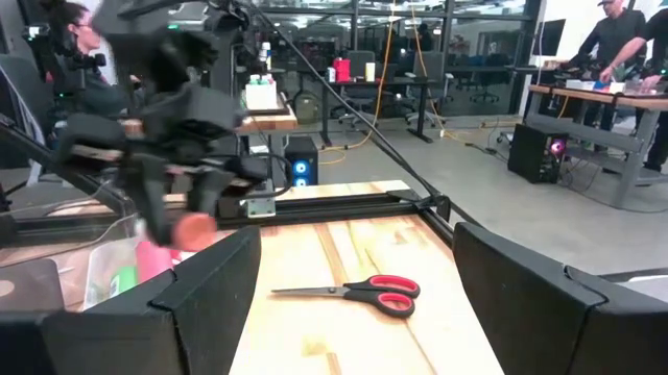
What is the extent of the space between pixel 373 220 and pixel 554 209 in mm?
2726

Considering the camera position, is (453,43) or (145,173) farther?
(453,43)

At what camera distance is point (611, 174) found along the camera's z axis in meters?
3.527

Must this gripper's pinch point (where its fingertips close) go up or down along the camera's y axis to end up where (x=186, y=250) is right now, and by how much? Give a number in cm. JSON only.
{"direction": "down", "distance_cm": 3.4}

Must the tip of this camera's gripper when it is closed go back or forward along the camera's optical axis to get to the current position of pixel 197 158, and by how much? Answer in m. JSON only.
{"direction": "forward", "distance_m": 0.216}

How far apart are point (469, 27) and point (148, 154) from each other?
4.921 m

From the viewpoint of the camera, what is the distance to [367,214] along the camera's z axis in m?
0.666

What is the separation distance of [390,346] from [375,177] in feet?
9.311

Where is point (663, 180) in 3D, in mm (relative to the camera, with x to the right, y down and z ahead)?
(3087, -63, 3136)

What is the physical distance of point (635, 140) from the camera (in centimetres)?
272.1

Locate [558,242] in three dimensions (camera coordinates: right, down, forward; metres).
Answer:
(1.525, 0.372, 2.270)

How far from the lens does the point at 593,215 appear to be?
2.663 meters

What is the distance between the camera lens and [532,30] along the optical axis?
4.375 meters

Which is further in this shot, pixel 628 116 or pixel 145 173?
pixel 628 116

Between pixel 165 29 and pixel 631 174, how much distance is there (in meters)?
3.642

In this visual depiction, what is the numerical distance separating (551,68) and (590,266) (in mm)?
2094

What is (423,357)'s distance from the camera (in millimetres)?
364

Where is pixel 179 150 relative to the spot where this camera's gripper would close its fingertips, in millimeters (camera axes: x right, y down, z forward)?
(-153, -53, 200)

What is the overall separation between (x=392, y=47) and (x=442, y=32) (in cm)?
65.1

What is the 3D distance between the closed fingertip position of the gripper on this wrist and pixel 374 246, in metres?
0.472

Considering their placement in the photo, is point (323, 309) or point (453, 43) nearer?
point (323, 309)

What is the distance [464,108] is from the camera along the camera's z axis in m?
4.783

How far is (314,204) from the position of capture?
2.285ft

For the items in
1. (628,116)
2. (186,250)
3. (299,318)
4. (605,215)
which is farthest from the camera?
(628,116)

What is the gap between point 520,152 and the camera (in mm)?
3456

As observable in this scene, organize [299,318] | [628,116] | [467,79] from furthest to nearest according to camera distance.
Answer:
[467,79] → [628,116] → [299,318]

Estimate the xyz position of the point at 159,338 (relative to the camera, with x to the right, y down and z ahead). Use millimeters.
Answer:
(-29, 25, 55)
